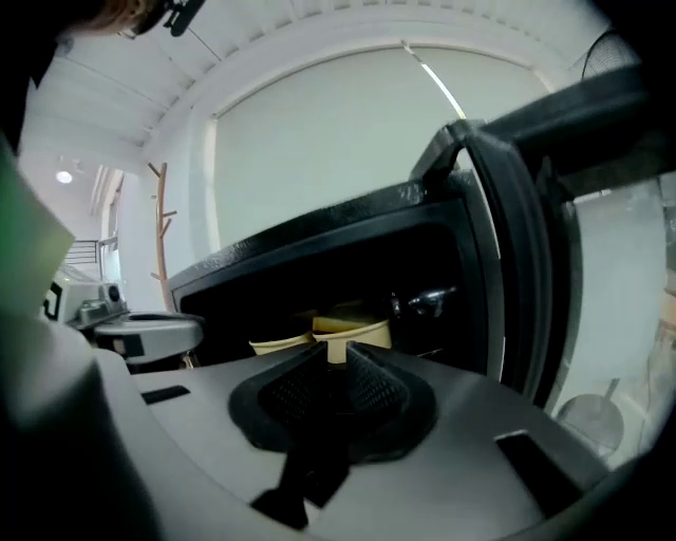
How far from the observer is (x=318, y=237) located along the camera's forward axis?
11.6cm

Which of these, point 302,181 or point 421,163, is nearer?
point 421,163

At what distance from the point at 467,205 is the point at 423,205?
0.034 meters

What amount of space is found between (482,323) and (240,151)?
1.363 meters

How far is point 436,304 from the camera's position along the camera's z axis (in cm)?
13.5

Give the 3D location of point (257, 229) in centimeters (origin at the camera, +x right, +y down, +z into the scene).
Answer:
(-47.9, -21.1, 85.6)

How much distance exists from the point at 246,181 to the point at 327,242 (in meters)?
1.063

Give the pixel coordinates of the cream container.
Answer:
(330, 331)

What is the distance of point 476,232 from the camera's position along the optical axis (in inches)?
3.55

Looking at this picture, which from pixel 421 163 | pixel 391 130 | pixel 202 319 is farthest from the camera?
pixel 391 130

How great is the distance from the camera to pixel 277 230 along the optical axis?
0.122 metres

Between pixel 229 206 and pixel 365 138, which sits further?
pixel 229 206

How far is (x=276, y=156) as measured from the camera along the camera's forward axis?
31.54 inches

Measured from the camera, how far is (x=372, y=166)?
729mm

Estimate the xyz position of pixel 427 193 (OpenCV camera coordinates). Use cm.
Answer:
(6.1, -5.0, 9.7)

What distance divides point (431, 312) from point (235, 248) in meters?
0.195

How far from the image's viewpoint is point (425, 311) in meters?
0.140

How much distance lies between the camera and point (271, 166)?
0.810 meters
